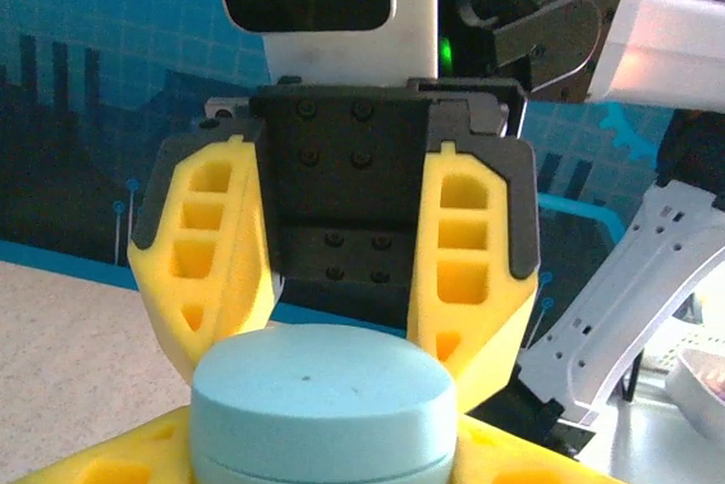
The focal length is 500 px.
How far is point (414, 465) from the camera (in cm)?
6.3
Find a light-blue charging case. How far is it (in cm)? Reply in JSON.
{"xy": [325, 423], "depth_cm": 6.0}
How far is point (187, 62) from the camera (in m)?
0.633
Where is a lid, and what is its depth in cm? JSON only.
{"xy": [306, 403], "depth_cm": 6.3}
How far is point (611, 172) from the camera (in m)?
0.646
